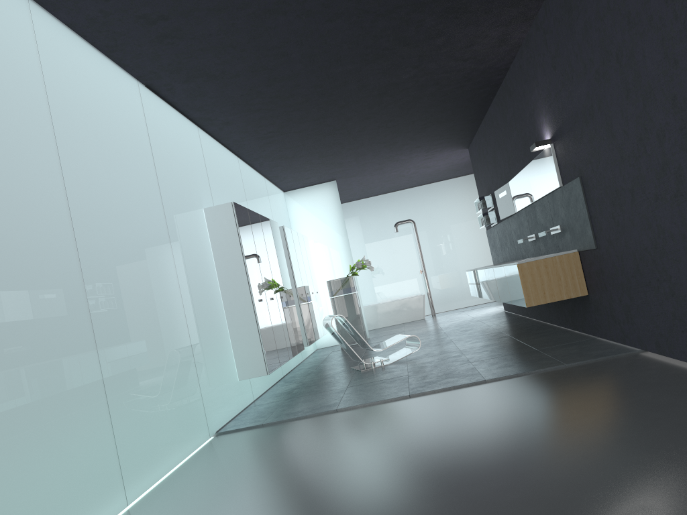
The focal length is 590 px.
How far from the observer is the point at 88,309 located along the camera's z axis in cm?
428

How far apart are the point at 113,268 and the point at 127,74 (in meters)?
2.31

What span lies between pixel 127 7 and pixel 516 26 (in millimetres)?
4412

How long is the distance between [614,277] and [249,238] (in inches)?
175

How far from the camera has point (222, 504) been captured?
12.7 feet

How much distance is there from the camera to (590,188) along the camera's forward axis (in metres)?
6.27

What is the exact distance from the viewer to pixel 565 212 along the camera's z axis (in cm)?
725

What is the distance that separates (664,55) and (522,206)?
5.15m

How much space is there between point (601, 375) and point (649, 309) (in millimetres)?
798

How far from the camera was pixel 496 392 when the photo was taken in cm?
541

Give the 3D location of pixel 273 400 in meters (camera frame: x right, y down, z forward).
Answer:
(-0.90, 1.67, 7.61)

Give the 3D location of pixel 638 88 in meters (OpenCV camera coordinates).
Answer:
(2.33, -1.44, 4.70)

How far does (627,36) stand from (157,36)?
400cm

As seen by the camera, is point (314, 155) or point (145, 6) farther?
point (314, 155)

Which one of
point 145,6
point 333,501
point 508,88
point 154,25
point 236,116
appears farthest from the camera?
point 508,88

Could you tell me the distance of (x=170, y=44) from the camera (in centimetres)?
560

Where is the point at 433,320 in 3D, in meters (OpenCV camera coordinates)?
(2.26, 1.27, 15.02)

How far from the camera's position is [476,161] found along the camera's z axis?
12925mm

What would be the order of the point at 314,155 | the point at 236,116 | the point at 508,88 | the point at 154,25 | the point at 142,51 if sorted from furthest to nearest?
the point at 314,155 → the point at 508,88 → the point at 236,116 → the point at 142,51 → the point at 154,25

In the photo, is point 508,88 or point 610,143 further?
point 508,88

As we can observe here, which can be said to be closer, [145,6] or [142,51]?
[145,6]

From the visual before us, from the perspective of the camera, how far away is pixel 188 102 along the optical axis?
7.14 m

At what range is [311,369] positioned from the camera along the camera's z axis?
10.1 meters
